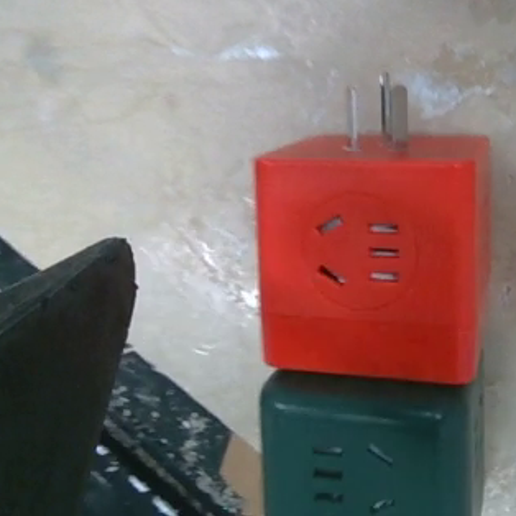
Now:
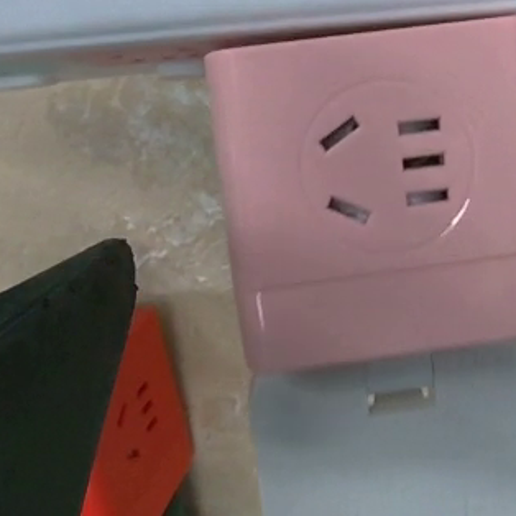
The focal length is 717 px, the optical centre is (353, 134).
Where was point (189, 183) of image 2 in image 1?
out of view
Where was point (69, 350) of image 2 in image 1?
on the gripper
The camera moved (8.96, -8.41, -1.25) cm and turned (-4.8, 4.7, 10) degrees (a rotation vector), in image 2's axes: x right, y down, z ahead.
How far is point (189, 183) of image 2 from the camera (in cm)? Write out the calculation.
Match in image 1: out of view, so can't triangulate
Estimated depth ≈ 25.4 cm
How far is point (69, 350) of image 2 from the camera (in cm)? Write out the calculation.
Match in image 1: it moves with the camera, so can't triangulate
Estimated depth ≈ 11.3 cm
